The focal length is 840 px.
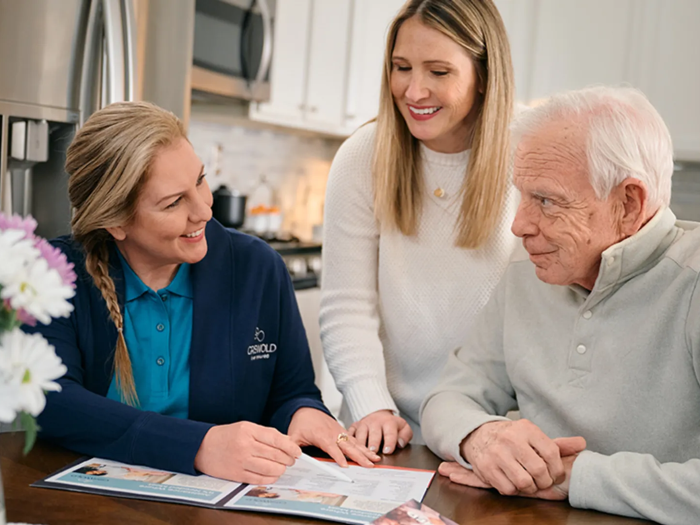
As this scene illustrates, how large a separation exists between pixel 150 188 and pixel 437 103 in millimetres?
608

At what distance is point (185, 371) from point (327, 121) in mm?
3029

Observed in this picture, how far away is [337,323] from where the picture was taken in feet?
5.99

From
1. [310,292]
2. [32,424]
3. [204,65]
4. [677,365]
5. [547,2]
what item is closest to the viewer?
[32,424]

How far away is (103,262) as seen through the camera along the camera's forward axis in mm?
1533

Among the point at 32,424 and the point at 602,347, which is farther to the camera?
the point at 602,347

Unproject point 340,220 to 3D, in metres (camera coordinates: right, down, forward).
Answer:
(-0.02, -0.09, 1.86)

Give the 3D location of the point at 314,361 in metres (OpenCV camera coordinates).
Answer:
(-0.17, 0.48, 4.04)

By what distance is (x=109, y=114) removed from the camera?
4.89 ft

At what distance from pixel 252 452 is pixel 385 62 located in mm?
940

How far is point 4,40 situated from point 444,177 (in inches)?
43.8

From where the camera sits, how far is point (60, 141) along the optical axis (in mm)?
2246

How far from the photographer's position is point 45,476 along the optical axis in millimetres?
1182

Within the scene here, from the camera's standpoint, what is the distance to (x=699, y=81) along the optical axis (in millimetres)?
4379

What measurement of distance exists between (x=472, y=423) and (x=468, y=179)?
0.60 metres

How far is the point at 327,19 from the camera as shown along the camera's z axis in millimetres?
4233

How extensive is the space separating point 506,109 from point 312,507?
0.99 m

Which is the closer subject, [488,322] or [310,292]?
[488,322]

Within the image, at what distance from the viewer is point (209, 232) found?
5.31ft

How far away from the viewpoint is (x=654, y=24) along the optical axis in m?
4.47

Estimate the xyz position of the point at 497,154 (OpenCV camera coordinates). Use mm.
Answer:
(309, -227, 1756)

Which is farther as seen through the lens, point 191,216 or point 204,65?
point 204,65

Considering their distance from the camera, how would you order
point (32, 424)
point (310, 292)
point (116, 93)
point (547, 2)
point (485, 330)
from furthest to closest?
point (547, 2)
point (310, 292)
point (116, 93)
point (485, 330)
point (32, 424)
